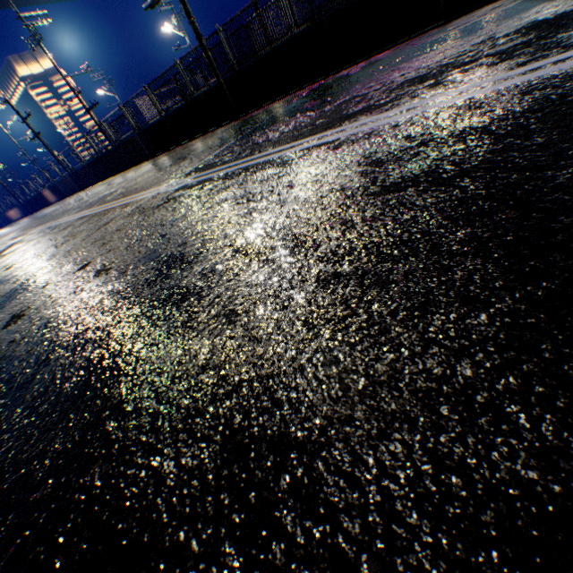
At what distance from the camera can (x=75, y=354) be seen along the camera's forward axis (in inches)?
57.6

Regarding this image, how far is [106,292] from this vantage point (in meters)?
2.00

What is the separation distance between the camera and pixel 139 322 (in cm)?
144

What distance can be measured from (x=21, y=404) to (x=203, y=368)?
1.00 metres

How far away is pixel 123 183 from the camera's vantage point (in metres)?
10.3

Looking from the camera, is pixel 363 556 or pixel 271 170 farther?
pixel 271 170

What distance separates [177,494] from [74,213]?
1032 centimetres

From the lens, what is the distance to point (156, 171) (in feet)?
27.1

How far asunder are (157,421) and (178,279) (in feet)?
3.02

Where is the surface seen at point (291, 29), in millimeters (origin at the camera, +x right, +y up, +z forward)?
(144, 7519, 8398)

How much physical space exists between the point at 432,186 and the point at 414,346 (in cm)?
90

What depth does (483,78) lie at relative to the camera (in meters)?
2.25

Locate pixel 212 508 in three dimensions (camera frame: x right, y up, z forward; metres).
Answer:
(-0.16, -0.49, 0.63)

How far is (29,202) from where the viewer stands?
29766mm

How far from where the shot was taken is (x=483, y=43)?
3293 mm

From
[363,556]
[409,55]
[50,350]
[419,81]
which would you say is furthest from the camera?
[409,55]

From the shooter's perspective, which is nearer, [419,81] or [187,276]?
[187,276]

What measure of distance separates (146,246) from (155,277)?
0.81 metres

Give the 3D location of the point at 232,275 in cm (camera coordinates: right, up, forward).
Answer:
(-27, 6, 143)

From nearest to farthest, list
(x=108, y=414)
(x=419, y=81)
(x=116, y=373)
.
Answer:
(x=108, y=414), (x=116, y=373), (x=419, y=81)

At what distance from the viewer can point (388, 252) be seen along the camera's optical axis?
1.06m

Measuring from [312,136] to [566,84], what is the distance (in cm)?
214

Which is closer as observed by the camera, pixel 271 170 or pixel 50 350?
pixel 50 350
